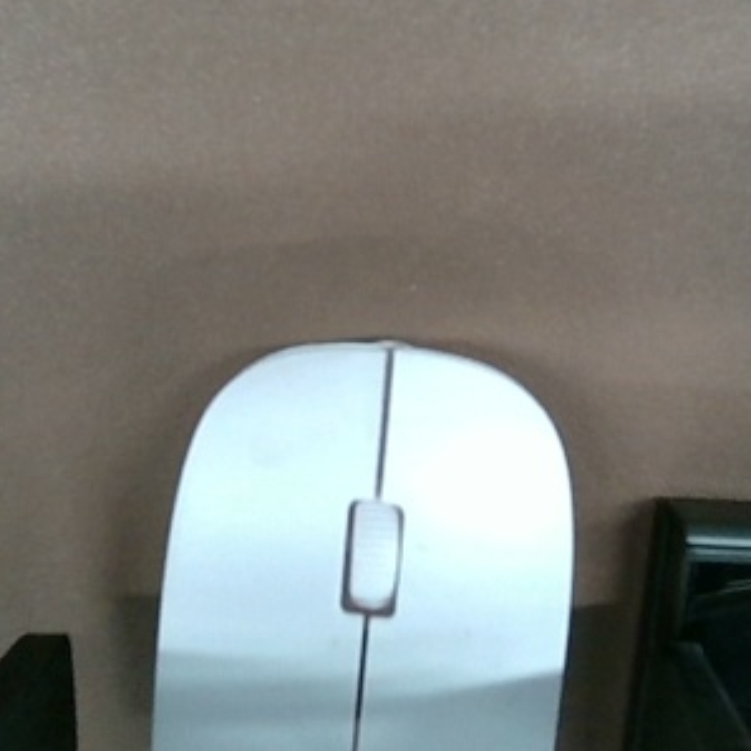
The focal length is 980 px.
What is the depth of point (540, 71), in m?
0.138
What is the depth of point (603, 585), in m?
0.155
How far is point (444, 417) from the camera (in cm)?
13.2
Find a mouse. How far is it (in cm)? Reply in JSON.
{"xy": [366, 628], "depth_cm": 13.1}
